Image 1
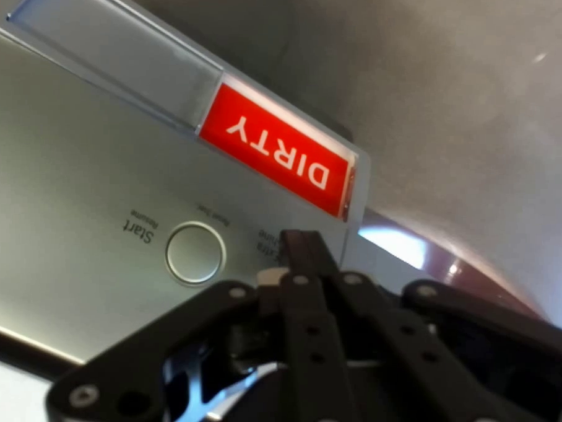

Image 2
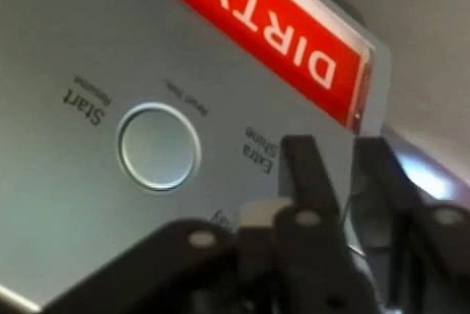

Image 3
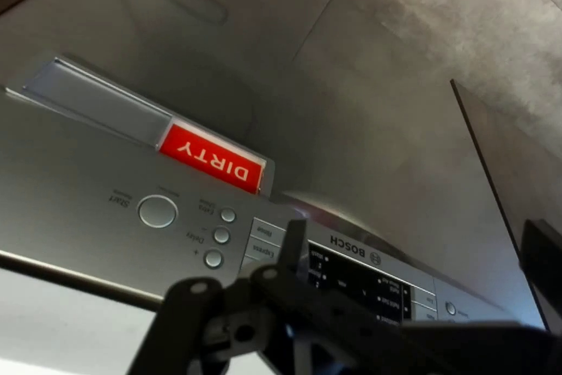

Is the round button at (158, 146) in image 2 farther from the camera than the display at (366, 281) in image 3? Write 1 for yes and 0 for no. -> 0
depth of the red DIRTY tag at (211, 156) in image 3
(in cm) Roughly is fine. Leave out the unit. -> 31
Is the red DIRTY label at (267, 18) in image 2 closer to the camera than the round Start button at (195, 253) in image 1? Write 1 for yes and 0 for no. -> 0
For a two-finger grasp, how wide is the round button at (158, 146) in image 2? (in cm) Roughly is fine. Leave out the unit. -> 2
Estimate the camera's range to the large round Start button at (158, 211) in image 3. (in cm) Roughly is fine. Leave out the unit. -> 25
